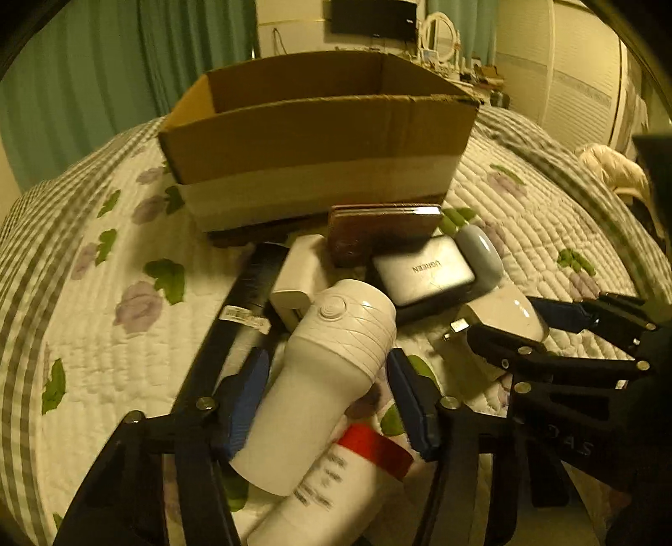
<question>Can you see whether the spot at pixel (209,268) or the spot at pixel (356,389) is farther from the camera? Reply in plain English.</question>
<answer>The spot at pixel (209,268) is deeper.</answer>
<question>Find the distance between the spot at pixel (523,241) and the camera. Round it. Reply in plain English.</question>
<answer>Close to 18 cm.</answer>
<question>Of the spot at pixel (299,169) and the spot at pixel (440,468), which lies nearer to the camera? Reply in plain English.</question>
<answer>It's the spot at pixel (440,468).</answer>
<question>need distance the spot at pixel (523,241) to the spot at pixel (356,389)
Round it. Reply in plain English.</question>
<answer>They're about 20 cm apart.</answer>
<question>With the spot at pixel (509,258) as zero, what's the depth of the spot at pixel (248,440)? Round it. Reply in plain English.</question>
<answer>Something like -9 cm.</answer>
